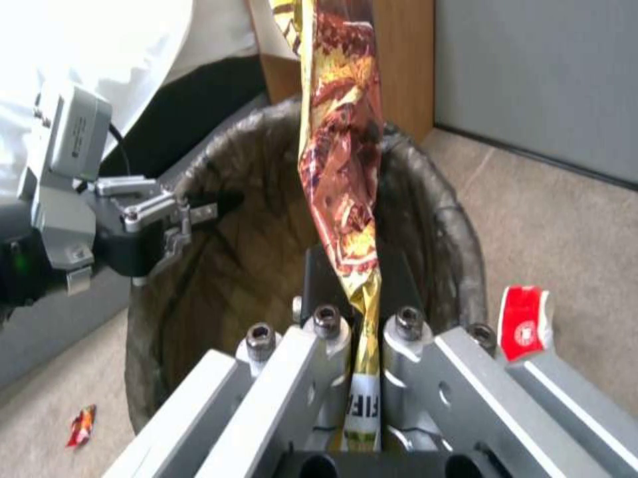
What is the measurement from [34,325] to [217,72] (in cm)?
65.8

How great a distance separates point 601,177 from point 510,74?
0.268m

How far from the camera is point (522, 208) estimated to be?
28.88 inches

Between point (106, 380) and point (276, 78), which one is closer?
point (106, 380)

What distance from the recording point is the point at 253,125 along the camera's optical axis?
274 mm

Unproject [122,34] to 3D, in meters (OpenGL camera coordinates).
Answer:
(-0.424, 0.333, -0.695)

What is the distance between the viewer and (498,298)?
619 millimetres

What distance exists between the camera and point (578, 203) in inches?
27.59

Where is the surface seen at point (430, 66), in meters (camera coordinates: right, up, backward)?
(0.312, 0.364, -0.901)

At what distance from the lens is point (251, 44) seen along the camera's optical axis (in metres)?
0.937

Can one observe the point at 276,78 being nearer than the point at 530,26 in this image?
No

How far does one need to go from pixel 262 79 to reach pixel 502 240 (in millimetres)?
752

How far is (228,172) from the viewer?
0.282 metres

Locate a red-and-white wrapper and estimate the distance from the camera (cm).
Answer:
(526,321), 53.2 cm

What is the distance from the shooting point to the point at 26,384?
31.32 inches

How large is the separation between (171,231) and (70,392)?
2.424 ft

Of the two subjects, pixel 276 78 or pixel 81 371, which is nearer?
pixel 81 371

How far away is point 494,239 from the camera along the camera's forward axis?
700mm

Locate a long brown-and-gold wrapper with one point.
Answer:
(340, 166)
